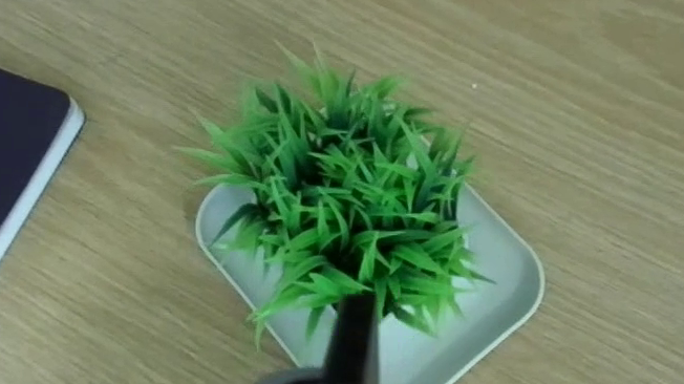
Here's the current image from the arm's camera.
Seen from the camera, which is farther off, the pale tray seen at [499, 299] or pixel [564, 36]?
Pixel [564, 36] is deeper.
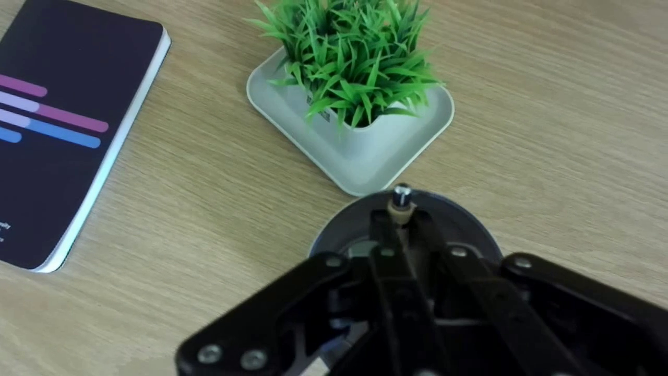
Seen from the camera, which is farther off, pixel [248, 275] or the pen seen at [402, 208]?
Pixel [248, 275] is deeper.
